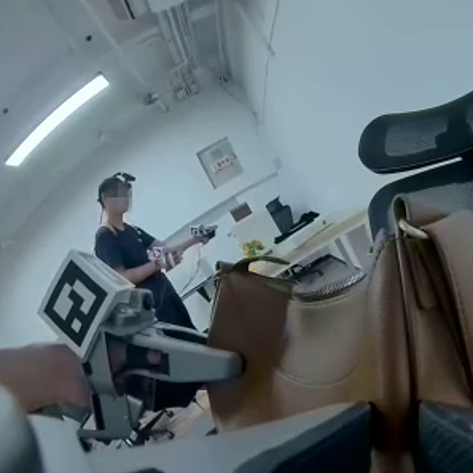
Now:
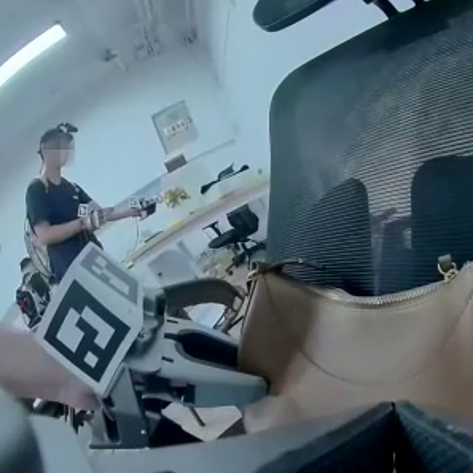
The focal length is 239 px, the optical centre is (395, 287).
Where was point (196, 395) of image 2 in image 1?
moved
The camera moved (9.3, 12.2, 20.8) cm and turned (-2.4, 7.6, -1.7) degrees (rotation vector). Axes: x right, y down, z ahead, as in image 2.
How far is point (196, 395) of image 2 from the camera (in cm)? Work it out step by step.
Same point in image 1: it moved, so can't triangulate
Depth: about 15.0 cm
